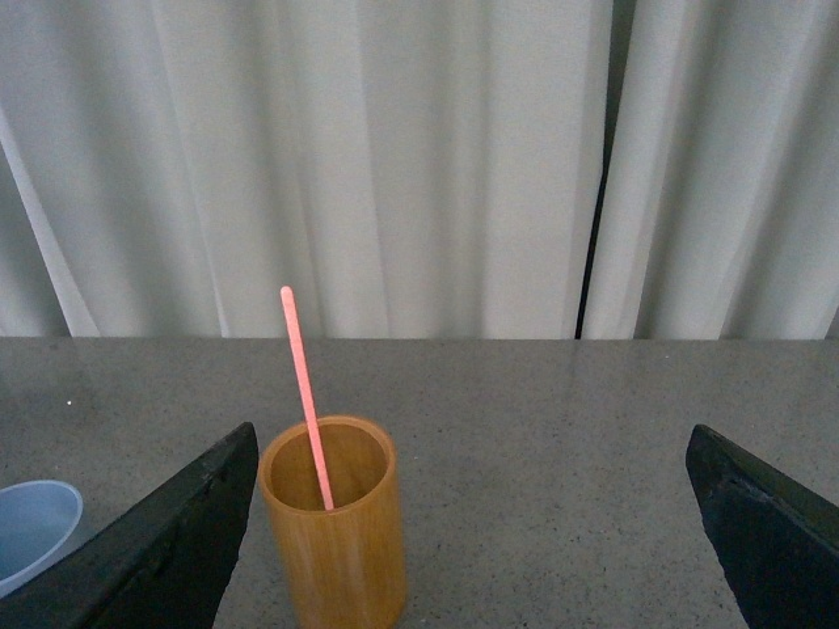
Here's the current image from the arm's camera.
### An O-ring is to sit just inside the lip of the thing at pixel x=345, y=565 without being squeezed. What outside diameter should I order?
7.3 cm.

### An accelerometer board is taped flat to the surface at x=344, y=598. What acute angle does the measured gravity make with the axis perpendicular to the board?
90°.

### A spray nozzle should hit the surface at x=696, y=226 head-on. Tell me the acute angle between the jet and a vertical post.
90°.

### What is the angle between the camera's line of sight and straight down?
60°.

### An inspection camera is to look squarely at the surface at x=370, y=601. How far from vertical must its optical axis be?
89°.

